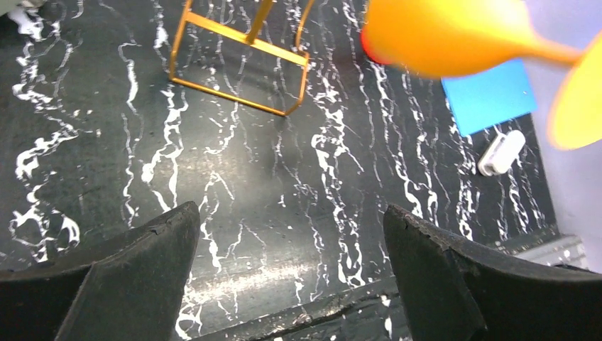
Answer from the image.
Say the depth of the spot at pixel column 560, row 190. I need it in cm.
64.9
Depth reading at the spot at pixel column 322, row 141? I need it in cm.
43.0
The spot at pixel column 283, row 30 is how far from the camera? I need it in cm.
43.1
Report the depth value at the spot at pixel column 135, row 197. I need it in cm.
32.7
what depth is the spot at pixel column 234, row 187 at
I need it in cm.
37.1
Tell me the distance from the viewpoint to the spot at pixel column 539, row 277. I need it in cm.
6.1
